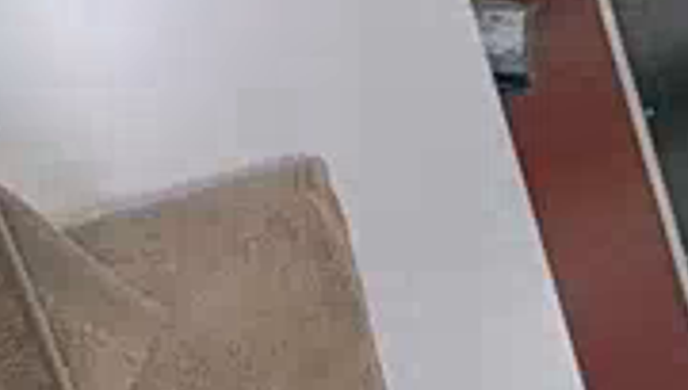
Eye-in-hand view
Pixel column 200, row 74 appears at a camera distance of 37 cm.
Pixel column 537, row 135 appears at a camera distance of 241 cm.
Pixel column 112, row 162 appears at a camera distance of 33 cm.
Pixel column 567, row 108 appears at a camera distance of 260 cm.
